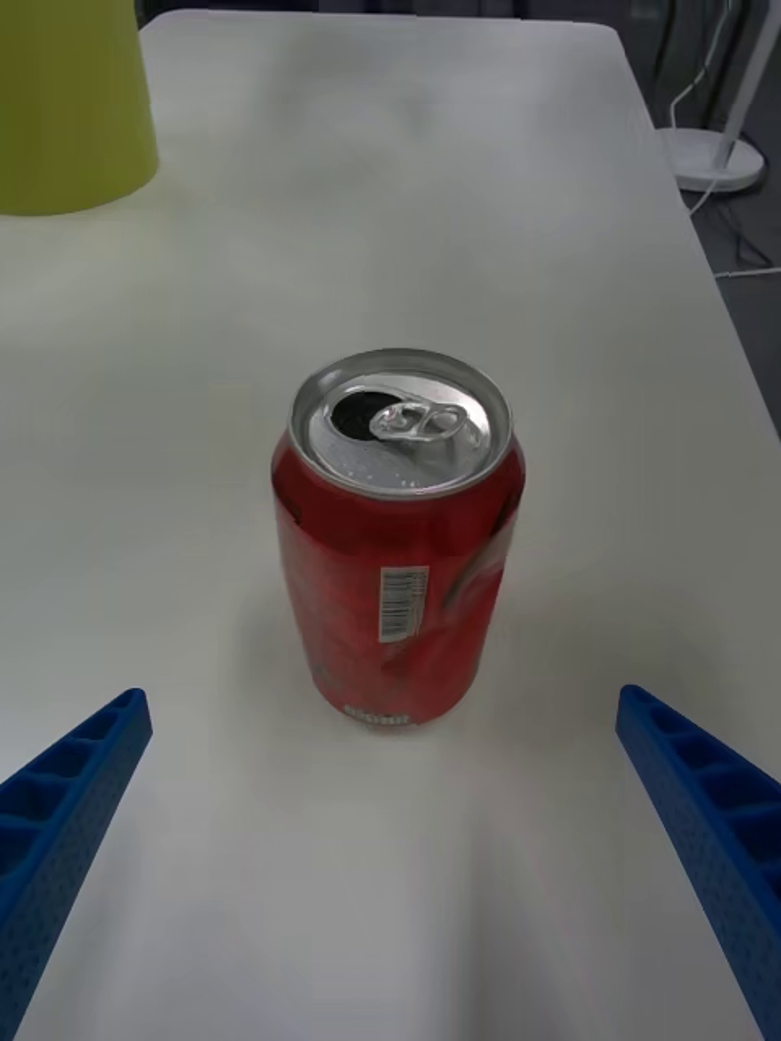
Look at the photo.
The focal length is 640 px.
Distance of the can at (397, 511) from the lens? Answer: Approximately 14.5 centimeters
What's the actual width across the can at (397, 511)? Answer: Approximately 6.2 centimeters
